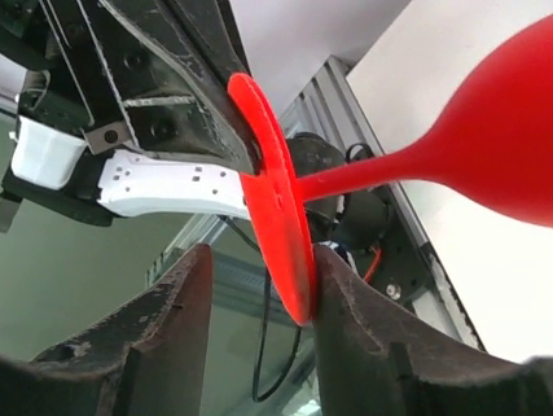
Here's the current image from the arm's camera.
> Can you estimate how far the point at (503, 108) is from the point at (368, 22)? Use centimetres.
Approx. 62.2 centimetres.
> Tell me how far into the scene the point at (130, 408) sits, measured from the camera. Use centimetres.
Approx. 6.1 centimetres.
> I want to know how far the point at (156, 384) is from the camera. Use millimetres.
Approx. 75 millimetres.
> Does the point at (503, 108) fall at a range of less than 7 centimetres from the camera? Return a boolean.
False
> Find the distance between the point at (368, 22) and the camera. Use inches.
Approx. 28.0 inches.
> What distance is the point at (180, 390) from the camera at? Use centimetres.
Approx. 9.6 centimetres.
